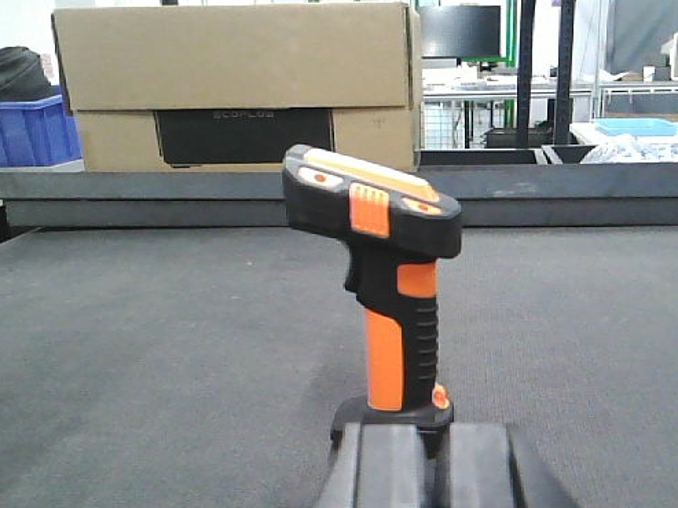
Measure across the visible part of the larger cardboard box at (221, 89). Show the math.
Physical size ≈ 49.4 cm
Opposite edges: (67, 92), (421, 86)
Size in pixels = √((421 − 67)² + (92 − 86)²) = 354 px
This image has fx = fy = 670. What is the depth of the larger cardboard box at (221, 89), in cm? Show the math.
Distance from the camera = focal length × physical size / size in pixels = 670 × 49.4 / 354 = 93.5 cm
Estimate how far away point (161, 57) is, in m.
0.936
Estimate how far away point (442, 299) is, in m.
0.687
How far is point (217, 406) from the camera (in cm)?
48.4
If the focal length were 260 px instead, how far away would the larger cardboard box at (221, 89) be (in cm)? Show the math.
Distance from the camera = focal length × physical size / size in pixels = 260 × 49.4 / 354 = 36.3 cm
